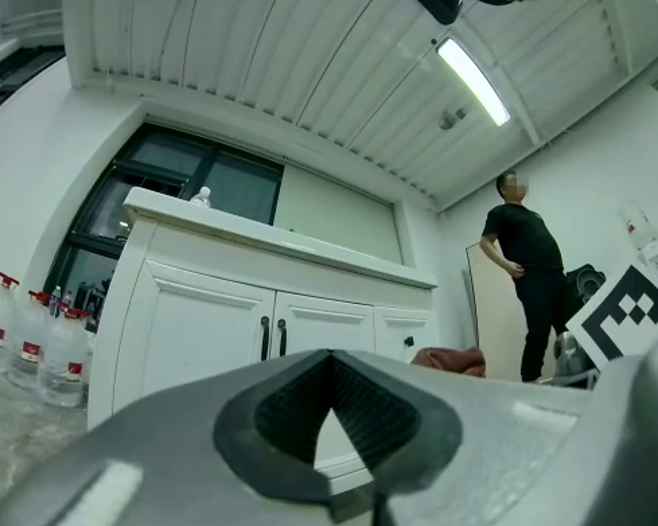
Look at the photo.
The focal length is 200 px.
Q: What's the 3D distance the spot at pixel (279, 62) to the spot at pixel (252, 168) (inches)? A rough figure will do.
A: 46in
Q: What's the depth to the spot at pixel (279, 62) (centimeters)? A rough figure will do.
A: 143cm
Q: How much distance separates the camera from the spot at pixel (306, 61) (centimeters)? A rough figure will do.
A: 143cm
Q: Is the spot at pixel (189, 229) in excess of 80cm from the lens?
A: no
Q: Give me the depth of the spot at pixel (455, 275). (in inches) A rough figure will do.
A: 106in
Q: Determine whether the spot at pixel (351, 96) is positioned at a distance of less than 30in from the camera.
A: no
